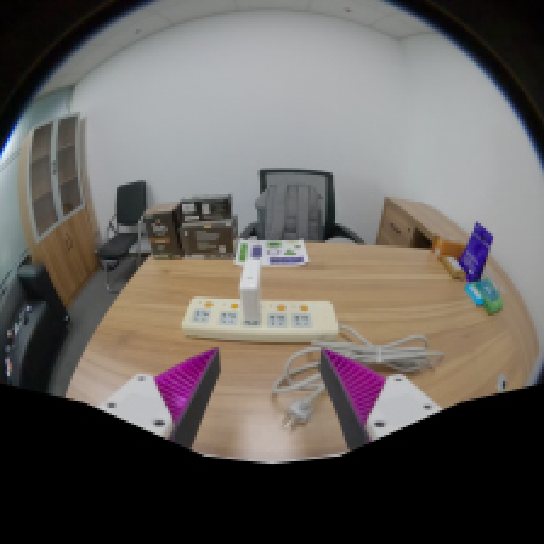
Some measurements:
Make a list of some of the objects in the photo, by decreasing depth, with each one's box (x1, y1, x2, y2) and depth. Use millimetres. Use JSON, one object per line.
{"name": "black office chair", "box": [97, 180, 146, 291], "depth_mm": 1444}
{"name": "black office chair", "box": [240, 168, 364, 243], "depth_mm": 1070}
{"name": "wooden cabinet", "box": [376, 197, 435, 248], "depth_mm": 1069}
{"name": "gray backpack", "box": [255, 182, 323, 240], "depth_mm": 974}
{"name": "dark cardboard box", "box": [180, 216, 238, 260], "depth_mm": 526}
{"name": "dark cardboard box", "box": [143, 202, 185, 260], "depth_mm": 489}
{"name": "dark cardboard box", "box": [180, 194, 233, 223], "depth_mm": 483}
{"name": "white power strip", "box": [182, 296, 338, 342], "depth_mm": 348}
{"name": "white charger", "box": [240, 260, 262, 325], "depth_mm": 327}
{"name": "white power strip", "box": [364, 374, 442, 440], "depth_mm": 67}
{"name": "white power strip", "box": [97, 374, 172, 437], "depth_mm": 66}

